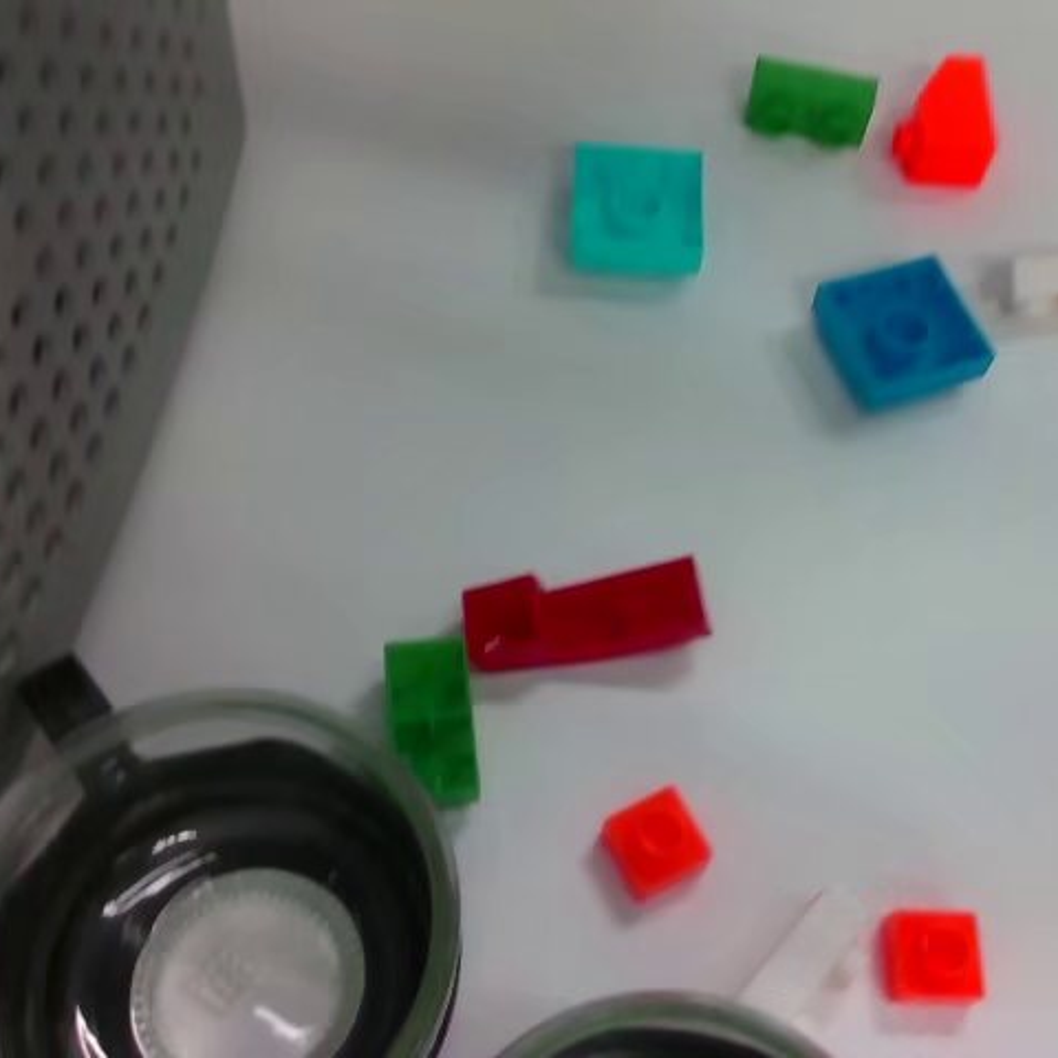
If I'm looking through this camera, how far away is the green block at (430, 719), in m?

~0.256 metres

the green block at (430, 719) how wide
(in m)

~0.016 metres

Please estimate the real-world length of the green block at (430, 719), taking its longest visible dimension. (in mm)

~32 millimetres

